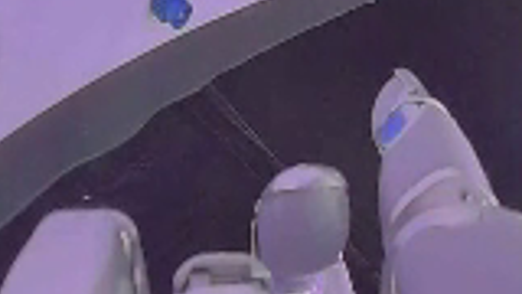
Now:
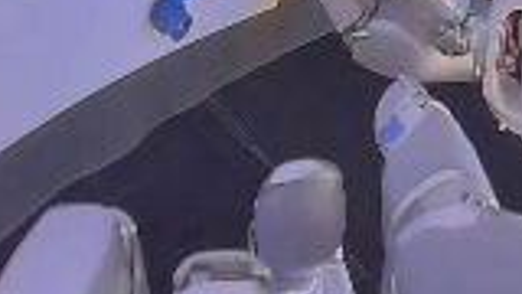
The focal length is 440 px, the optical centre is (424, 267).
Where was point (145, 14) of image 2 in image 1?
[146, 3]
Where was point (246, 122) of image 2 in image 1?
[247, 113]
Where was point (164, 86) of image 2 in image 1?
[164, 73]
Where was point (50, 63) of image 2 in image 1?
[53, 51]
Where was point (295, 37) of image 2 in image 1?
[295, 24]
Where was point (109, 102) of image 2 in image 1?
[110, 89]
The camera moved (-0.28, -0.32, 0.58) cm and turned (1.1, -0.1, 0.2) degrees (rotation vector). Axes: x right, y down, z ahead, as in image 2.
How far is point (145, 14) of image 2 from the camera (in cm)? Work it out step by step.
Match in image 1: (146, 3)
Lens distortion: too large to triangulate
Depth ≈ 21.6 cm
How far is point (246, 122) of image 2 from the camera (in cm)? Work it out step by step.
Match in image 1: (247, 113)
Lens distortion: too large to triangulate
Depth ≈ 102.3 cm
